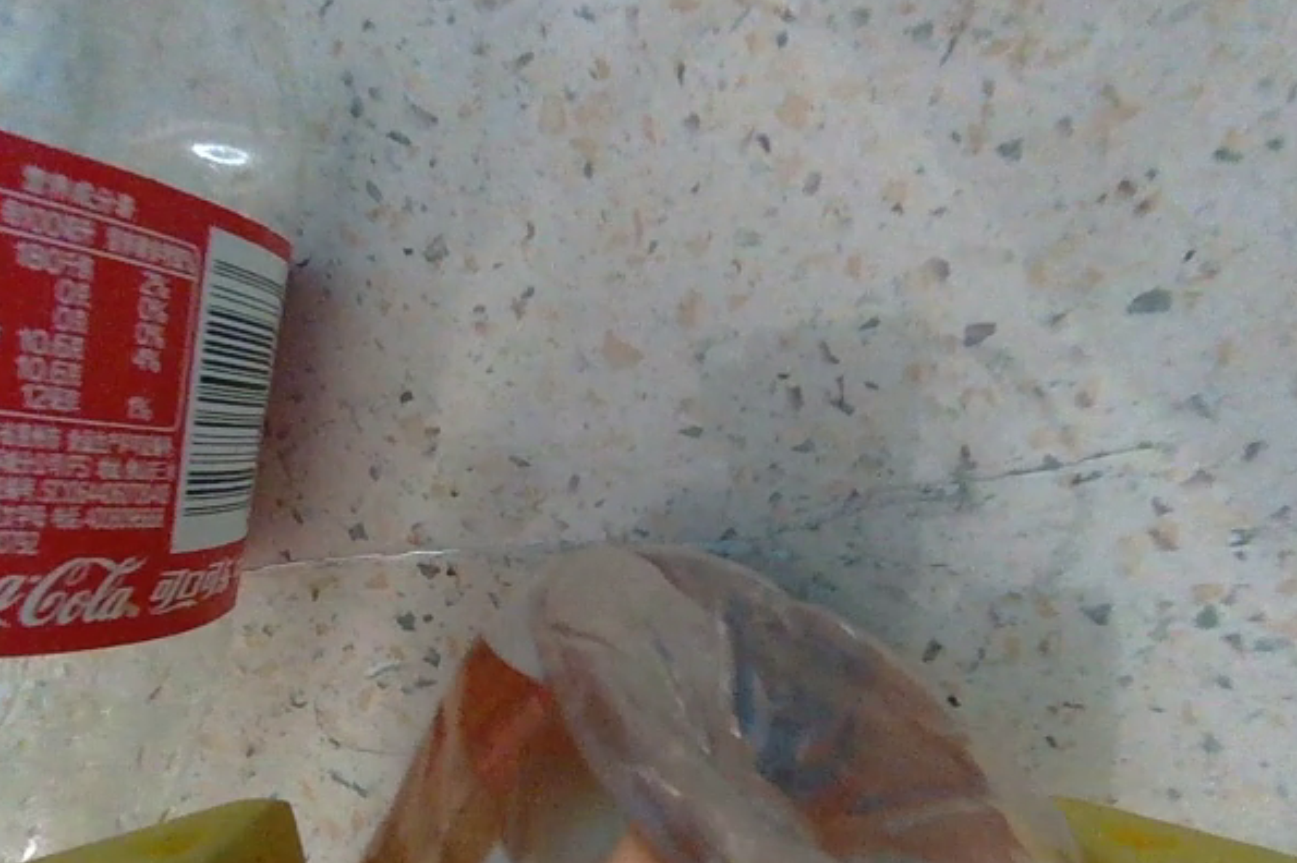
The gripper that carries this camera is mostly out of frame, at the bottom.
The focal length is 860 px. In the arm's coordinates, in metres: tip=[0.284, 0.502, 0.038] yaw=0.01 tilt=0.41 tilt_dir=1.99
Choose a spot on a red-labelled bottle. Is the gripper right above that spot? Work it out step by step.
Red-labelled bottle: at (66, 426)
Where the gripper would land: (672, 767)
Gap right in the image ≈ -0.050 m
Gap up in the image ≈ 0.045 m
Image right, in the arm's axes = (cos(yaw), sin(yaw)) = (cos(0.01), sin(0.01)) = (1.000, 0.010)
Image up, in the arm's axes = (-sin(yaw), cos(yaw)) = (-0.010, 1.000)
Move = gap right * image right + gap up * image up = -0.050 * (1.000, 0.010) + 0.045 * (-0.010, 1.000) = (-0.050, 0.044) m
Goal = tip + move = (0.284, 0.502) + (-0.050, 0.044) = (0.234, 0.546) m
Distance to move = sqrt((-0.050)^2 + 0.044^2) = 0.067 m
Lined up (within 0.02 m)? 0.067 >= 0.02, so no
